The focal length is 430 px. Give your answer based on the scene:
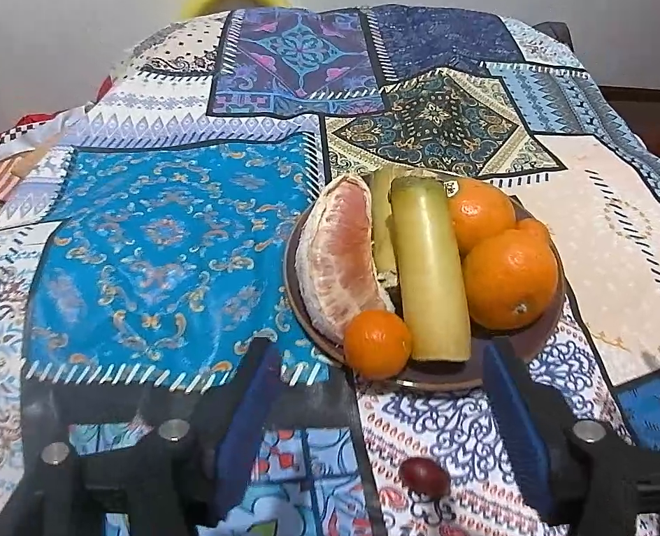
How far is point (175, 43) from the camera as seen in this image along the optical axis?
1.502 feet

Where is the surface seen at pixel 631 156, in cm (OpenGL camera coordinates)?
(34.9, 12.7, -39.9)

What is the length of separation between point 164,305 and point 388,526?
0.195 m

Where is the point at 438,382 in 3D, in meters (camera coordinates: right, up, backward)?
(0.058, -0.064, -0.227)

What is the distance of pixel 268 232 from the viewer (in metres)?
0.312

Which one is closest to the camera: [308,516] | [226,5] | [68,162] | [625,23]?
[308,516]

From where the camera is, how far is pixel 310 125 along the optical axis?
0.422 metres

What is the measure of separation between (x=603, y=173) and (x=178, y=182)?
0.414 metres

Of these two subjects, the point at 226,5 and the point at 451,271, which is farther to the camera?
the point at 226,5

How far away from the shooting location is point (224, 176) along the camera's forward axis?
37.7cm

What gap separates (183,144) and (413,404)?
326 mm

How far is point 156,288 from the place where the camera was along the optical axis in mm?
283

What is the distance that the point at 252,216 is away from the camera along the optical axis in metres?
0.332

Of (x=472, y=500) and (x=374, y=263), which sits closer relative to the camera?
(x=472, y=500)

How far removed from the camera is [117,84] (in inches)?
16.61

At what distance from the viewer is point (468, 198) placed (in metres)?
0.264

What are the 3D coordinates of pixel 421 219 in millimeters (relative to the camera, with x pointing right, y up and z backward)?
(52, 28, -243)

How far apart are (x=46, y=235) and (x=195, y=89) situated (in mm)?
246

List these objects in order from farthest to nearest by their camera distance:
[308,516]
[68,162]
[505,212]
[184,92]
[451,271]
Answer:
[184,92] → [68,162] → [505,212] → [451,271] → [308,516]

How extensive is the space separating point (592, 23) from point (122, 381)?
191.8cm

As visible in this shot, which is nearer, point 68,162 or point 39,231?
point 39,231

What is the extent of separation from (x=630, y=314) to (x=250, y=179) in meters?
0.336

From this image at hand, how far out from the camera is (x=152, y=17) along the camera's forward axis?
107.2 cm
